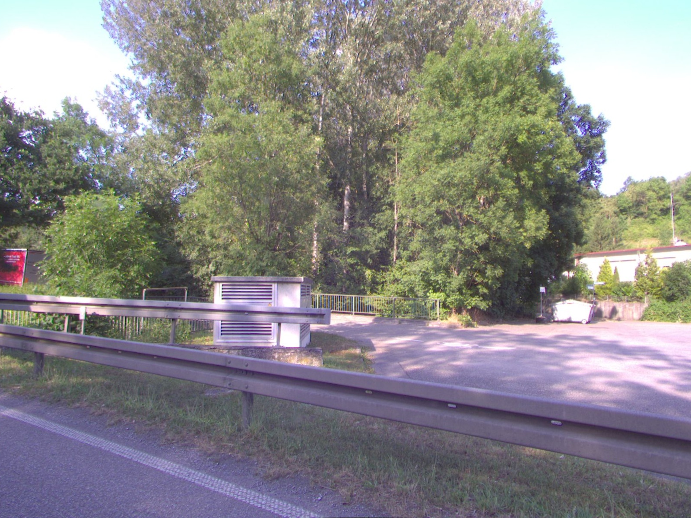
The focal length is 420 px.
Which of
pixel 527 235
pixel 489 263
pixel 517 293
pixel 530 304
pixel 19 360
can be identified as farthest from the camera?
pixel 530 304

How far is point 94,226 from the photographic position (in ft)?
50.2

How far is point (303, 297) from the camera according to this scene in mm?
10500

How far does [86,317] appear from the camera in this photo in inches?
316

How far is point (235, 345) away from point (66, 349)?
15.2 ft

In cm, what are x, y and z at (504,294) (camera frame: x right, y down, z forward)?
(896, 189, 2346)

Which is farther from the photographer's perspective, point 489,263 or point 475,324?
point 489,263

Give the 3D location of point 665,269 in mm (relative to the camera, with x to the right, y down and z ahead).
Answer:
(31800, 1020, 40913)

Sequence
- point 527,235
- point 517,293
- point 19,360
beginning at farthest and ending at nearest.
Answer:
point 517,293, point 527,235, point 19,360

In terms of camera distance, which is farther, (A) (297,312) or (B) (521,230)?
(B) (521,230)

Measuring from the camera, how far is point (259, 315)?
8.29 meters

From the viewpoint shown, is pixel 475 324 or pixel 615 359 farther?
pixel 475 324

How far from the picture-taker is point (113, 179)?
98.0ft

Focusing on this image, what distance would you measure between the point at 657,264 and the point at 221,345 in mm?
43871

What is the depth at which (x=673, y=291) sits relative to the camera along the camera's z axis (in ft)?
120

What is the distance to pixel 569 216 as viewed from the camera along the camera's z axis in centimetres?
2309

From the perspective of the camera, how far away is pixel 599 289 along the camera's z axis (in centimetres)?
4408

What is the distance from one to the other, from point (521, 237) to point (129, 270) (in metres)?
17.1

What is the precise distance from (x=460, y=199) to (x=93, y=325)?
15220 mm

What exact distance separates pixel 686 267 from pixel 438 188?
1326 inches

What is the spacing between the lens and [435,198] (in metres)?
19.6

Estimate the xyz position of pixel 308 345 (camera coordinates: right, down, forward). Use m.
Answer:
(-1.02, 2.29, 11.65)

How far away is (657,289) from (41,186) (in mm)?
48259
